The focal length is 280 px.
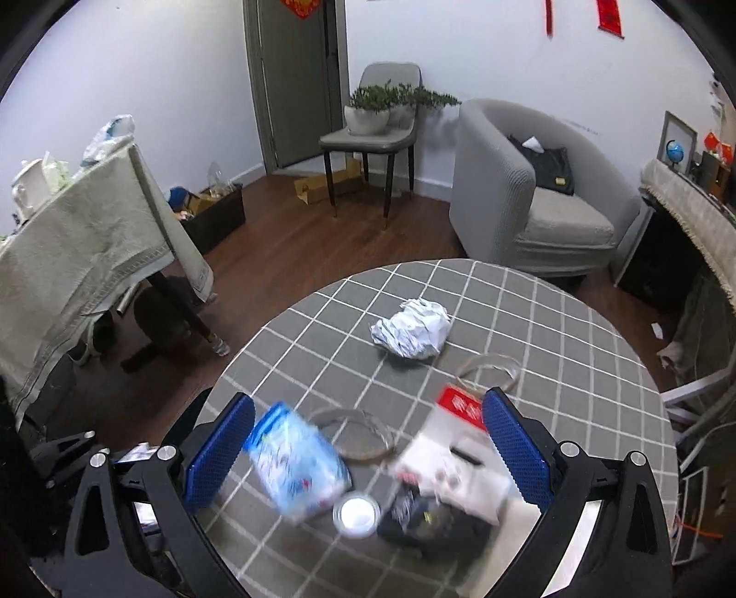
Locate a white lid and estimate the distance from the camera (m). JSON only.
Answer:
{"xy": [356, 513], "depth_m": 0.152}

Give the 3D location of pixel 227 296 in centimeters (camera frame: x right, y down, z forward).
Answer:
(-58.1, -5.7, 107.6)

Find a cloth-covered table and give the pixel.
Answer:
[77,249]

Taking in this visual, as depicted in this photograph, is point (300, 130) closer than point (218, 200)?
No

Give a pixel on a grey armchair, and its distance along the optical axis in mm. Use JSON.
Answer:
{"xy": [529, 198], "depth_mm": 659}

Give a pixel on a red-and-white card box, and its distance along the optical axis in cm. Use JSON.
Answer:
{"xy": [456, 446], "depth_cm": 16.3}

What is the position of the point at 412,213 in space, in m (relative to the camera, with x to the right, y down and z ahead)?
(0.243, -0.523, 1.458)

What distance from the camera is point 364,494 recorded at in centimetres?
16.5

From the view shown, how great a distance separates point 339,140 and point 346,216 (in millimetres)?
428

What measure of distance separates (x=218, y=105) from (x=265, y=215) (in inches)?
39.79

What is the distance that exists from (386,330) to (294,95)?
2497 mm

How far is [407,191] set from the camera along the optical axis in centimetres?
162.3

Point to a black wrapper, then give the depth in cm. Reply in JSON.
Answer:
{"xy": [428, 515], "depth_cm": 13.4}

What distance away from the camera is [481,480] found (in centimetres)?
14.3

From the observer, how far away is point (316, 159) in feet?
7.396

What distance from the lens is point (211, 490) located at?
0.218 ft

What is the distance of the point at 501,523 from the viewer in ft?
0.402

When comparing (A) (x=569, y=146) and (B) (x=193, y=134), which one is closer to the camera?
(A) (x=569, y=146)

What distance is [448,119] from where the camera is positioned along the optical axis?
1.216 metres

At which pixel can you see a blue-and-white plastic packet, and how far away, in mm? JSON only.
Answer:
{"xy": [298, 465], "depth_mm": 154}

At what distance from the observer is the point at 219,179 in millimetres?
1279

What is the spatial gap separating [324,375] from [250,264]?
1.141 meters

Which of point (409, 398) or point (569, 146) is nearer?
point (409, 398)
